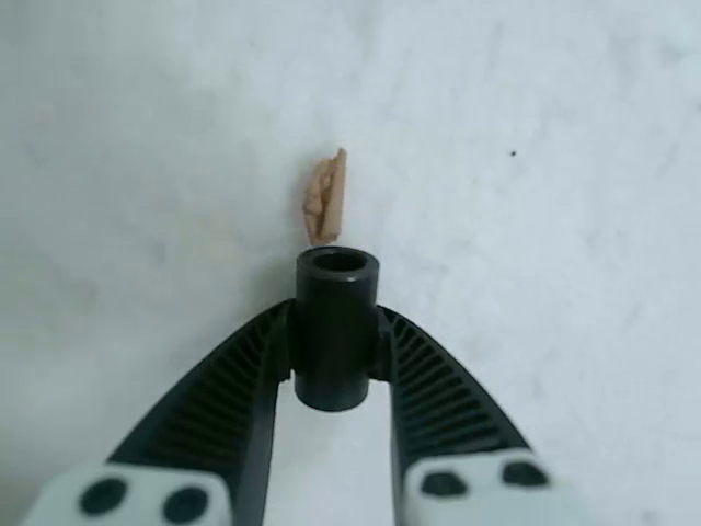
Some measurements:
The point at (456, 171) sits 0.121 metres from the camera.
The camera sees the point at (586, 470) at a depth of 0.143 metres.
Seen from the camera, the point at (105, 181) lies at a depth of 0.113 metres.
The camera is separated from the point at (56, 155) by 0.111 metres.
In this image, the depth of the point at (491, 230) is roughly 0.125 metres.
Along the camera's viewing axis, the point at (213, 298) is 0.121 metres out.
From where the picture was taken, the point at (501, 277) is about 0.128 metres away.
